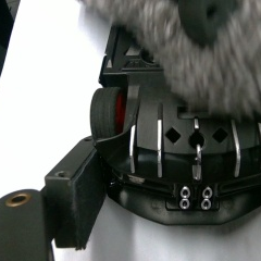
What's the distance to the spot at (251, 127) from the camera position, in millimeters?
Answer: That's 60 millimeters.
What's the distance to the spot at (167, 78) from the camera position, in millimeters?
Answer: That's 69 millimeters.
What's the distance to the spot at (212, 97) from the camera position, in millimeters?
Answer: That's 61 millimeters.
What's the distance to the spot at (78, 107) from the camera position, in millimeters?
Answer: That's 127 millimeters.
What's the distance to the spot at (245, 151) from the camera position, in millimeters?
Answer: That's 59 millimeters.
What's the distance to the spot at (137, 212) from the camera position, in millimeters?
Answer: That's 75 millimeters.
